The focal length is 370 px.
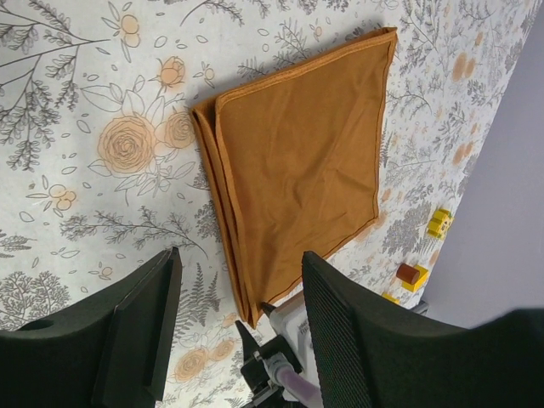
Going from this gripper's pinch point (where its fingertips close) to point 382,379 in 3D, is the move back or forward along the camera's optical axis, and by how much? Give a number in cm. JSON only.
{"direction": "back", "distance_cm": 8.6}

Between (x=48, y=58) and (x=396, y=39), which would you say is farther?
(x=396, y=39)

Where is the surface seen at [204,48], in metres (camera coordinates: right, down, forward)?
(-0.046, -0.105, 0.246)

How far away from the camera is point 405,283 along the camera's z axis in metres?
0.705

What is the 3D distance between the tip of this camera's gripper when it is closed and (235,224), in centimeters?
16.5

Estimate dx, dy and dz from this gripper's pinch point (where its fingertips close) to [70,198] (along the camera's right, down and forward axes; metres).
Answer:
(-0.111, -0.024, 0.069)

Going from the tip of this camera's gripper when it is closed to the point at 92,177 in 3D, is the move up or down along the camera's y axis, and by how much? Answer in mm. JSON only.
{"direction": "up", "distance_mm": 37}

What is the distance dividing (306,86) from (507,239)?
678 millimetres

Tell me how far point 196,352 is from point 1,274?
0.207 meters

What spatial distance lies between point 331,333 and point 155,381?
2.17 inches

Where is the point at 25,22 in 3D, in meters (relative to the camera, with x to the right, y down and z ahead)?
(-0.122, -0.090, 0.171)

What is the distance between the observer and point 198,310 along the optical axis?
33.8 centimetres

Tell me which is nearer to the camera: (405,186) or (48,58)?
(48,58)

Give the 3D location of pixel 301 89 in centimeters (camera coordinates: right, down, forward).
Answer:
(2.4, -9.7, 31.4)

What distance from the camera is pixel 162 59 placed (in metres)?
0.228

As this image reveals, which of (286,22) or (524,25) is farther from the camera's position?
(524,25)

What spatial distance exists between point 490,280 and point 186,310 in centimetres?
74.0

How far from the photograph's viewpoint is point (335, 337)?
0.307 ft

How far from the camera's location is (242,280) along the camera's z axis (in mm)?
348

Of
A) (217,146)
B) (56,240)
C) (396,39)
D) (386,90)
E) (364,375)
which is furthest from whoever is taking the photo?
(386,90)

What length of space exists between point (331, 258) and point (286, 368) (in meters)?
0.294

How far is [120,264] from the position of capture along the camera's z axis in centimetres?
26.0

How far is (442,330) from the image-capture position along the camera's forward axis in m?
0.065

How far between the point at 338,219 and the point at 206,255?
19.4 cm

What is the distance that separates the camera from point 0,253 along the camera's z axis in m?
0.199

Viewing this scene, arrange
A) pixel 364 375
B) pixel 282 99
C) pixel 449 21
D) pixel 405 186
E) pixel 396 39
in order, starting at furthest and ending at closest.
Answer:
pixel 405 186, pixel 449 21, pixel 396 39, pixel 282 99, pixel 364 375

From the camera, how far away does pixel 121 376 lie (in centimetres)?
7.7
